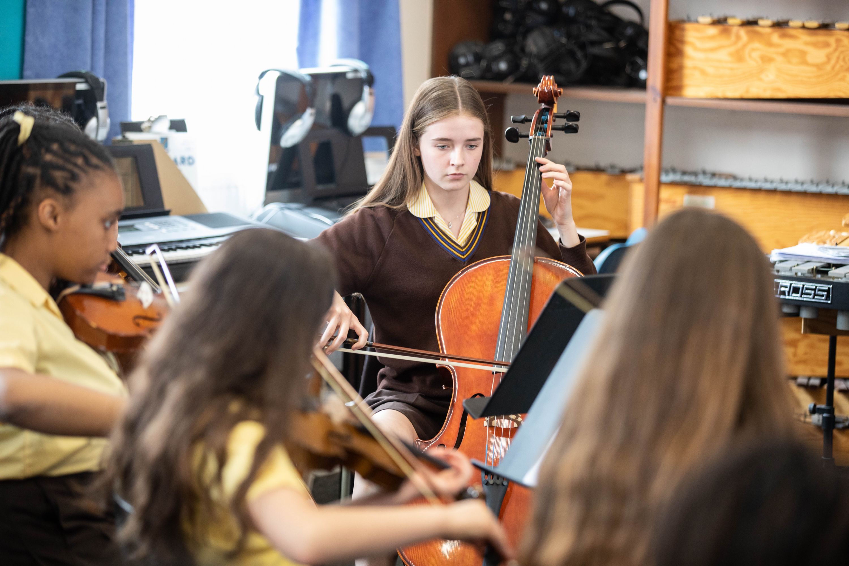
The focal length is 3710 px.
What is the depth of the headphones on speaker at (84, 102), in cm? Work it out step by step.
Edges: (74, 70), (101, 142)
True size ~ 19.4 cm
Size in the image = sqrt((101 - 74)**2 + (142 - 70)**2) = 77 px
Depth = focal length * true size / size in the image = 3710 * 19.4 / 77 = 934.7 cm
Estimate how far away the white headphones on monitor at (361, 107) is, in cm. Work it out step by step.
Edges: (343, 58), (364, 131)
True size ~ 21.0 cm
Size in the image = sqrt((364 - 343)**2 + (131 - 58)**2) = 76 px
Depth = focal length * true size / size in the image = 3710 * 21.0 / 76 = 1025.1 cm
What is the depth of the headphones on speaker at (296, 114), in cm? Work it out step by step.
Edges: (284, 69), (284, 148)
True size ~ 21.2 cm
Size in the image = 148 - 69 = 79 px
Depth = focal length * true size / size in the image = 3710 * 21.2 / 79 = 995.6 cm
